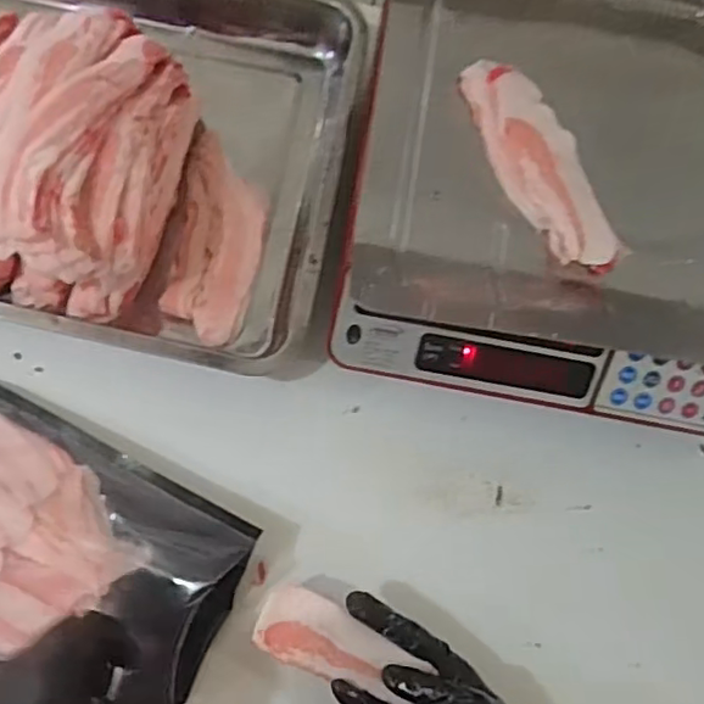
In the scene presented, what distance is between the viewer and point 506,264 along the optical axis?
55.3 cm

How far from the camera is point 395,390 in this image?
0.593 metres

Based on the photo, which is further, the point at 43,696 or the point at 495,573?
the point at 495,573

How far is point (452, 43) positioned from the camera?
60.8 cm

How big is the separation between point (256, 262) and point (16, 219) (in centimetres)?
19.7

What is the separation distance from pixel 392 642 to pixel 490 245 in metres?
0.289

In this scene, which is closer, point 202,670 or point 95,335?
point 202,670

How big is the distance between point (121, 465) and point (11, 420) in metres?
0.093

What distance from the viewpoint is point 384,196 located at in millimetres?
551

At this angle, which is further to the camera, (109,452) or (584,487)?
(584,487)

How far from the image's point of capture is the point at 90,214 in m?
0.505

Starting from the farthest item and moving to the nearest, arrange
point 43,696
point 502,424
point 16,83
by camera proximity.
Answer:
point 502,424 > point 16,83 > point 43,696

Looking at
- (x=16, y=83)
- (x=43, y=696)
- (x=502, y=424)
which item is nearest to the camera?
(x=43, y=696)

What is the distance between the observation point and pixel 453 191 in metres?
0.564

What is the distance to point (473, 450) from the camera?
0.590m

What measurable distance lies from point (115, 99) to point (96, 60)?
0.034 meters

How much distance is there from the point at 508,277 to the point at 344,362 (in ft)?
0.441

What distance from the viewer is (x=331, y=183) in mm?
611

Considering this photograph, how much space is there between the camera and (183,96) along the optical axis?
0.600 m

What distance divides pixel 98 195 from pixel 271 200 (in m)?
0.168

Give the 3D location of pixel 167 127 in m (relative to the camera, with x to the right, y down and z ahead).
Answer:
(-0.142, -0.167, 0.577)

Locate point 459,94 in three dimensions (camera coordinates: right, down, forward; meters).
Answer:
(0.076, -0.185, 0.590)

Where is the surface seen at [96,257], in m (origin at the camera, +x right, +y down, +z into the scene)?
(-0.180, -0.065, 0.513)
